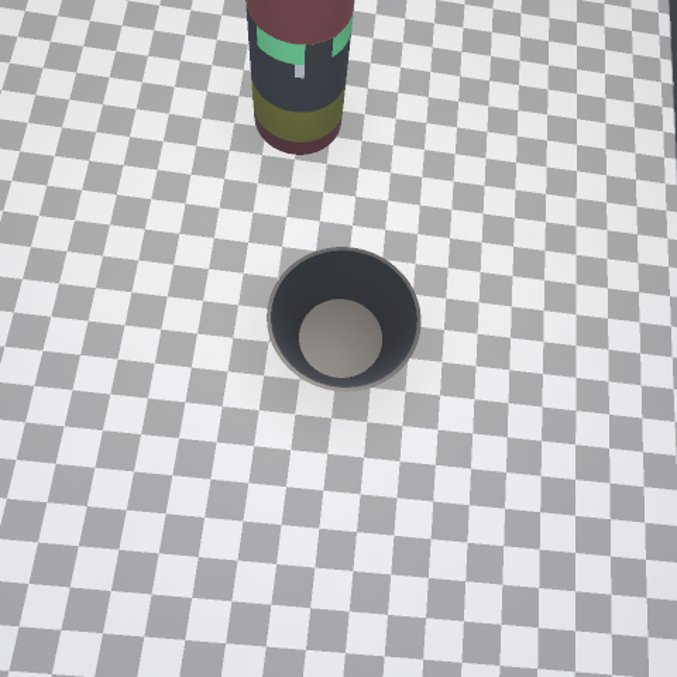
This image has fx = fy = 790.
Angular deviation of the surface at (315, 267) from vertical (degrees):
22°
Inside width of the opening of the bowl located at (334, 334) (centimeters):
8.1 centimeters
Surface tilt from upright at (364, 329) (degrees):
90°
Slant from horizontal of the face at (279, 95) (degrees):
90°
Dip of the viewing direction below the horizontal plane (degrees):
71°
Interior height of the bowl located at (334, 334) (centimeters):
3.5 centimeters
